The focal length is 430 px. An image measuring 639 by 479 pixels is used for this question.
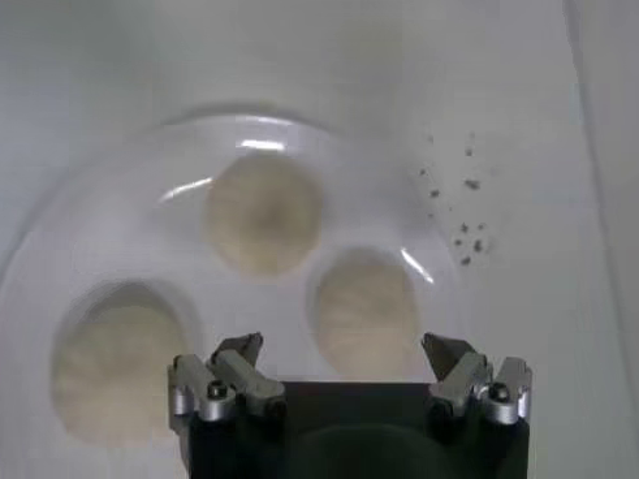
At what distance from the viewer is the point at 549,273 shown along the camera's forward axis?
14.49 inches

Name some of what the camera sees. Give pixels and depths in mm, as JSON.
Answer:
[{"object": "plate", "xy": [98, 221], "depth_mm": 277}]

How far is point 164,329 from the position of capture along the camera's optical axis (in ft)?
0.939

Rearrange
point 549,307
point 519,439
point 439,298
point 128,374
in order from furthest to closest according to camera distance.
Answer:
point 549,307 → point 439,298 → point 128,374 → point 519,439

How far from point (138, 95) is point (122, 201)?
0.077 meters

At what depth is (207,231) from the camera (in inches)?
11.71

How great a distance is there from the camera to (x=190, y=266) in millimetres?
293

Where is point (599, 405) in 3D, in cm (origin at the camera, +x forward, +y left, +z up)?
(36.8, -24.6, -14.6)

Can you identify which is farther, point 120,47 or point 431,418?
point 120,47

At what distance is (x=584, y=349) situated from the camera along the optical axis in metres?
0.370

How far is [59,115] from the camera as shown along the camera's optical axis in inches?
11.24

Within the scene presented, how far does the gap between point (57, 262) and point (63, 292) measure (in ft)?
0.063

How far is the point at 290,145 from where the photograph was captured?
30.7 centimetres

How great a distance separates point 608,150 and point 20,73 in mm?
484

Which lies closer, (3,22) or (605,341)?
(3,22)

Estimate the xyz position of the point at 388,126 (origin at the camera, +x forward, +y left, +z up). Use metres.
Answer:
(0.343, -0.056, 0.091)

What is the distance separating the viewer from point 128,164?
28.0cm

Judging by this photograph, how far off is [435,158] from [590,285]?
185 millimetres
